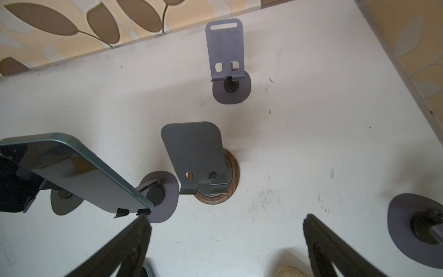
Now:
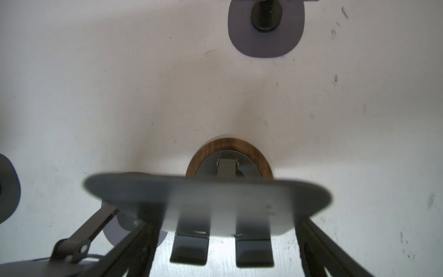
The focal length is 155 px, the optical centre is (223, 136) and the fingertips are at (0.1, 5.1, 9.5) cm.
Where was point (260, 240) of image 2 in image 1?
[221, 184]
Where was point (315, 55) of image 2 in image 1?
[258, 100]
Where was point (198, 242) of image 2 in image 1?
[192, 187]
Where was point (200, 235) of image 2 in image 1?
[191, 182]
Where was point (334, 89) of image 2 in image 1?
[269, 116]
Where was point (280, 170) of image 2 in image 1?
[243, 162]
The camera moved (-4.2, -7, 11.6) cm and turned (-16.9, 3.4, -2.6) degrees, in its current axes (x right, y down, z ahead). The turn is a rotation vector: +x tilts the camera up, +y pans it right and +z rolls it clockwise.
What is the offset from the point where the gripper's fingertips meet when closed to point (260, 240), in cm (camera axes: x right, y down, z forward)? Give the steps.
Match in image 1: (221, 184)
Lens distortion: small
With the camera's turn undone = (221, 184) rotated by (16.9, -3.4, 2.6) degrees = (211, 137)
Disparity in y = 137 − 240 = -103 px
Pixels from centre = 137 − 136 = 1 px
Depth = (focal length × move down − pixels from centre × move ahead) / disparity = (155 × (-7) − 1 × 11.6) / (-103) = (-1085 − 11.6) / (-103) = -1096.6 / (-103) = 10.6 cm
Right of the camera ≈ 2.5 cm
Down from the camera ≈ 6.6 cm
From the fingertips = (right, down, depth) − fingertips = (2.5, 6.6, 10.6) − (0.1, 5.1, 9.5) = (2.4, 1.5, 1.1) cm
Between the fingers? no
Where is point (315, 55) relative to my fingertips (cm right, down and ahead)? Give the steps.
Match in image 1: (258, 100)
Lens distortion: small
With the camera's turn undone = (258, 100) rotated by (16.9, -3.4, 2.6) degrees = (255, 49)
Disparity in x = 255 − 315 = -60 px
Pixels from centre = 255 − 223 = 32 px
Depth = (focal length × move right − pixels from centre × move ahead) / disparity = (155 × (-4.2) − 32 × 11.6) / (-60) = (-651 − 371.2) / (-60) = -1022.2 / (-60) = 17.0 cm
Right of the camera ≈ 10.0 cm
Down from the camera ≈ -8.3 cm
From the fingertips = (right, down, depth) − fingertips = (10.0, -8.3, 17.0) − (0.1, 5.1, 9.5) = (9.9, -13.4, 7.5) cm
Between the fingers? no
